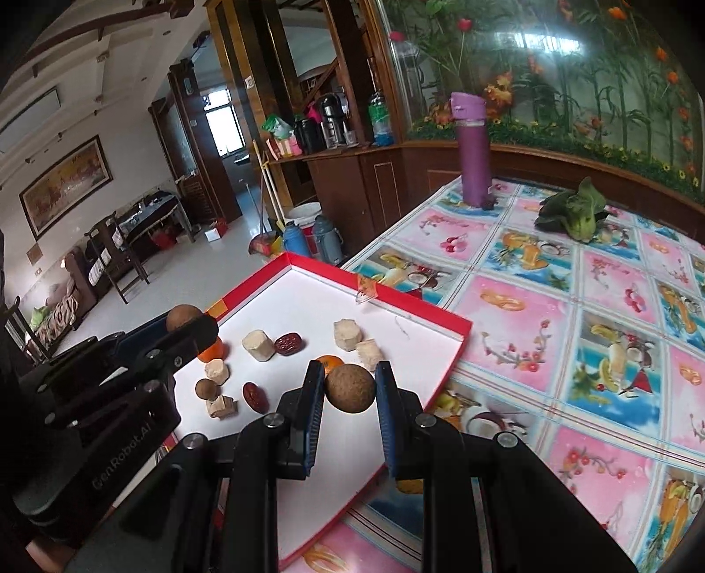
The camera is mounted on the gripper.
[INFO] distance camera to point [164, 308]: 1972 mm
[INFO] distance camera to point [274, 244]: 2169 mm
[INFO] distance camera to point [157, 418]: 66 mm
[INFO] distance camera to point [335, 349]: 259 mm
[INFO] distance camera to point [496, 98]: 834 mm
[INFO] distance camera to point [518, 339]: 227 mm
